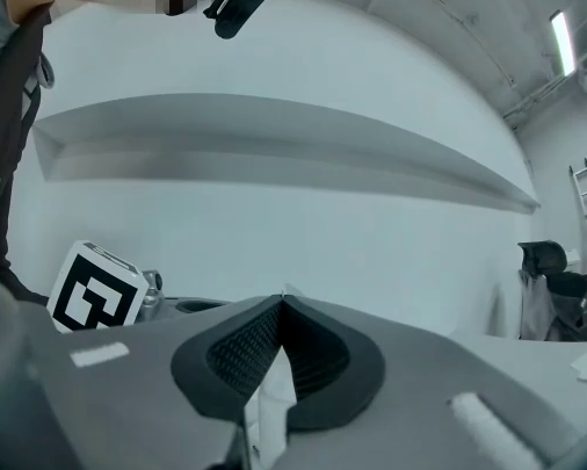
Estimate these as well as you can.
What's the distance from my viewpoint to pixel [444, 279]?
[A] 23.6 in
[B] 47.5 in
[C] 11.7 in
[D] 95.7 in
[A]
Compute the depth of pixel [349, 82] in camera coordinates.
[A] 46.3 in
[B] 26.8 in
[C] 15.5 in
[C]
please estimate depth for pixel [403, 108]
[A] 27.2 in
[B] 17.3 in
[B]
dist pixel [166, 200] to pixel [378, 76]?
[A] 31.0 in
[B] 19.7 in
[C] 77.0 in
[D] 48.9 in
[A]
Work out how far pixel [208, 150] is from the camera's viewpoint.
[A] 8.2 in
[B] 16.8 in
[B]
